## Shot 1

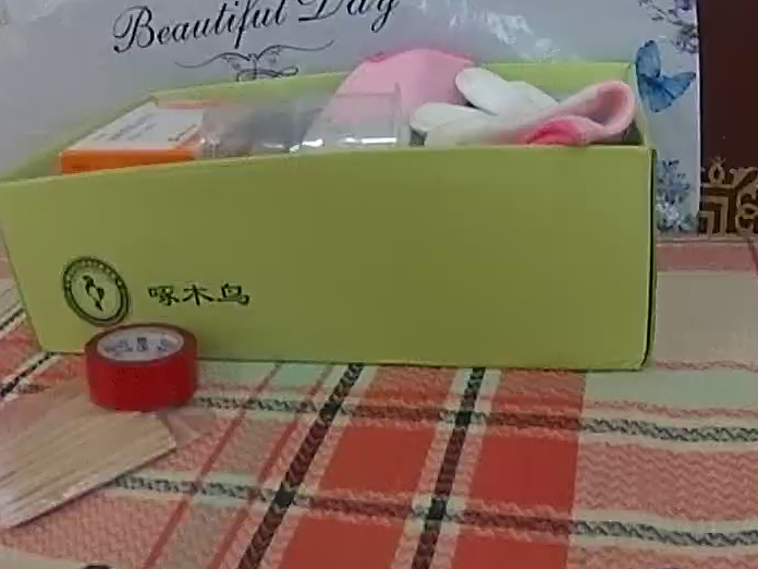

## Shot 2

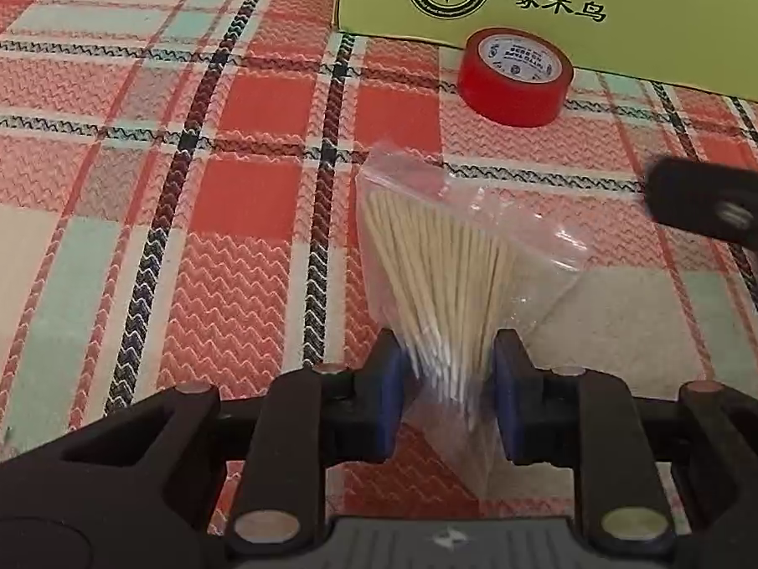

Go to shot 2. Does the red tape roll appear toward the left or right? Right.
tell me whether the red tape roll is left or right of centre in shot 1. Left.
